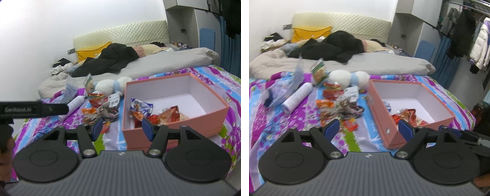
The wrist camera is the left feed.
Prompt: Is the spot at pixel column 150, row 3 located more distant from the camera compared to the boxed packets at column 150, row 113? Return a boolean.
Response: true

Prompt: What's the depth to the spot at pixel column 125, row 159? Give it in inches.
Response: 2.0 in

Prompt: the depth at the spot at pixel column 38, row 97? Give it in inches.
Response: 51.7 in

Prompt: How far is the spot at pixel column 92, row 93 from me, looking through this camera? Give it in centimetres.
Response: 60.3 cm

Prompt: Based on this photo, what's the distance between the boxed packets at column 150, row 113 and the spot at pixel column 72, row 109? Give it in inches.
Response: 16.9 in

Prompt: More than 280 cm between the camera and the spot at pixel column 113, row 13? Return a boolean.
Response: false

